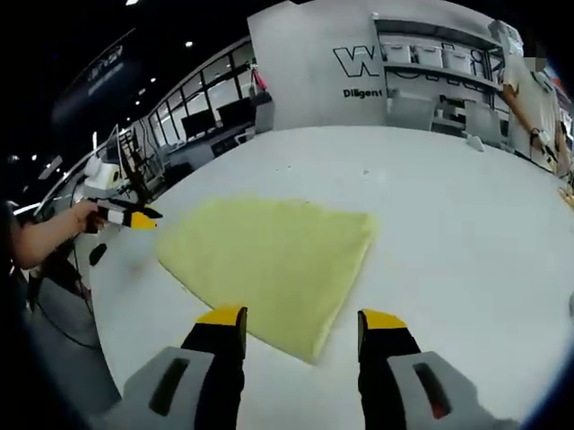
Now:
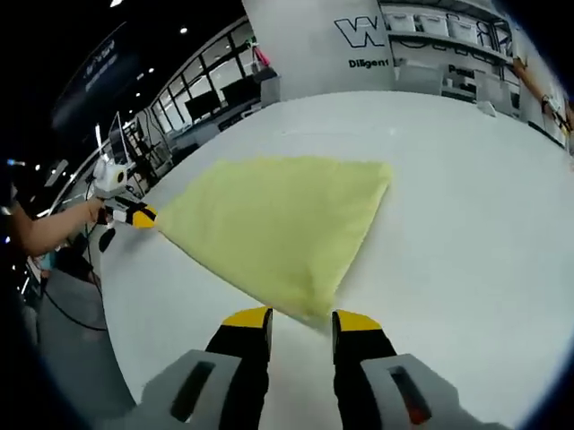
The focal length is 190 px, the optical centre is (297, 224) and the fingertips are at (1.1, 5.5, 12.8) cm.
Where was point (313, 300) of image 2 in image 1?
[305, 344]
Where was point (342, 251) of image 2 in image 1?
[328, 302]
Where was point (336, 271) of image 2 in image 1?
[324, 320]
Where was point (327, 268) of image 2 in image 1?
[316, 317]
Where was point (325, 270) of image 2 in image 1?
[313, 319]
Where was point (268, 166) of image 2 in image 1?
[263, 208]
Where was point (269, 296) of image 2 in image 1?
[263, 333]
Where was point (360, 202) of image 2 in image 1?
[345, 255]
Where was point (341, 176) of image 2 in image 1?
[328, 227]
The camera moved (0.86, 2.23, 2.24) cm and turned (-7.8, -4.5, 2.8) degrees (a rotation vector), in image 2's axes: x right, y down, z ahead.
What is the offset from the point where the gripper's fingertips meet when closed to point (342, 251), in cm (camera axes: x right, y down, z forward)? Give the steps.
Match in image 1: (328, 302)
Lens distortion: too large to triangulate
Depth by eye ≈ 15.5 cm
Right of the camera = (x − centre x) × depth / focal length = (342 − 297) × 15.5 / 190 = 3.7 cm
Down from the camera = (y − centre y) × depth / focal length = (251 − 224) × 15.5 / 190 = 2.2 cm
Offset = (right, down, depth) − fingertips = (3.7, 2.2, 15.5) − (1.1, 5.5, 12.8) = (2.6, -3.3, 2.7) cm
Between the fingers? no
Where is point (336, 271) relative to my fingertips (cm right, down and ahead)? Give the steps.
Match in image 1: (324, 320)
Lens distortion: too large to triangulate
Depth by eye ≈ 14.3 cm
Right of the camera ≈ 3.1 cm
Down from the camera ≈ 3.7 cm
Offset = (right, down, depth) − fingertips = (3.1, 3.7, 14.3) − (1.1, 5.5, 12.8) = (2.0, -1.8, 1.5) cm
Between the fingers? no
